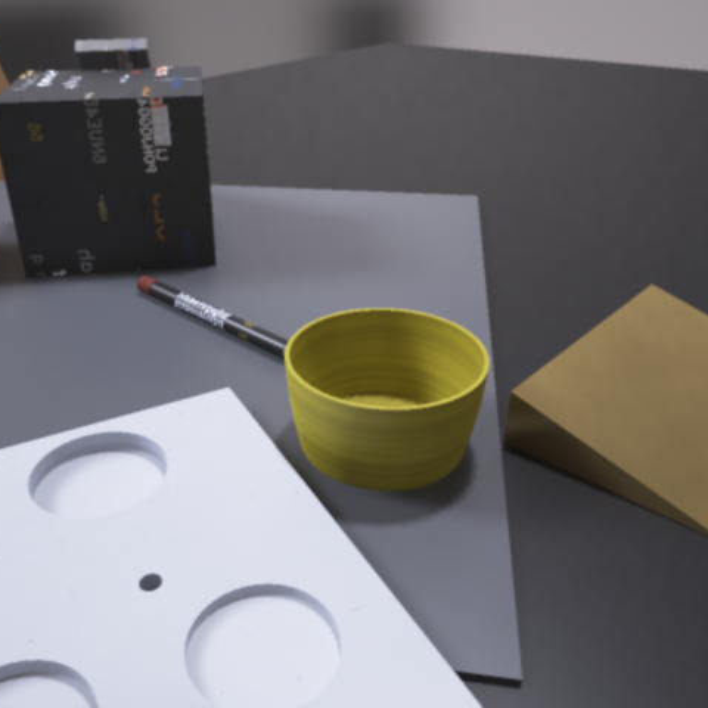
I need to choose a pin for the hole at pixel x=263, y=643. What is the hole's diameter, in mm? 39
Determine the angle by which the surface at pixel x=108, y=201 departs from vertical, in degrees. 0
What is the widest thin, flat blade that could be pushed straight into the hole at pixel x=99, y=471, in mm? 44
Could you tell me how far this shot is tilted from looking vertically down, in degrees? 60
